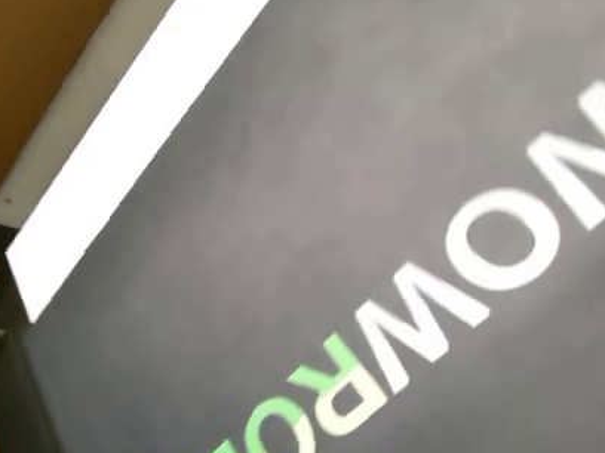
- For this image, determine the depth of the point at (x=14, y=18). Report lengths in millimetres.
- 395 millimetres
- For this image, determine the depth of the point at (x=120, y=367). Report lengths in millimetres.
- 305 millimetres
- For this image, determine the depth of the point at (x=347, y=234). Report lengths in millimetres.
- 245 millimetres
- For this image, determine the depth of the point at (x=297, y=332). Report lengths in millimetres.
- 246 millimetres
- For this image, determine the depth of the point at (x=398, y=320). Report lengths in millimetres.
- 222 millimetres
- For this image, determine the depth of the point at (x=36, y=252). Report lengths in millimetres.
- 380 millimetres
